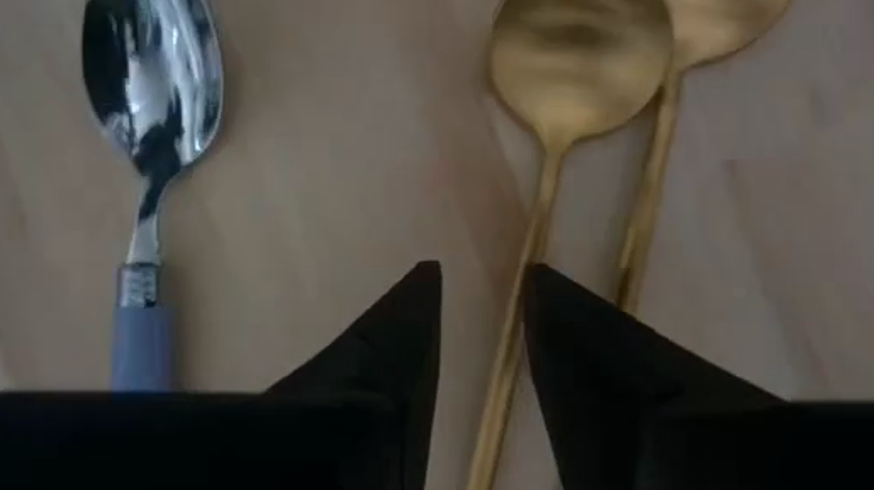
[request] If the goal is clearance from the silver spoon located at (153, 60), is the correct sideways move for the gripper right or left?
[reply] right
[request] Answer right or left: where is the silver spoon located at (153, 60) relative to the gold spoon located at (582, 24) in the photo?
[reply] left
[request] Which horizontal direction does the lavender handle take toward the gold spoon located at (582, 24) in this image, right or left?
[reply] right
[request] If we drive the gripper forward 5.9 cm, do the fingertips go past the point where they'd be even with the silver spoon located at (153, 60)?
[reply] yes
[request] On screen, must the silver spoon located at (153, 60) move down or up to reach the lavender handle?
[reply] down
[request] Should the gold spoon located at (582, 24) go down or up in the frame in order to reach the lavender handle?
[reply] down
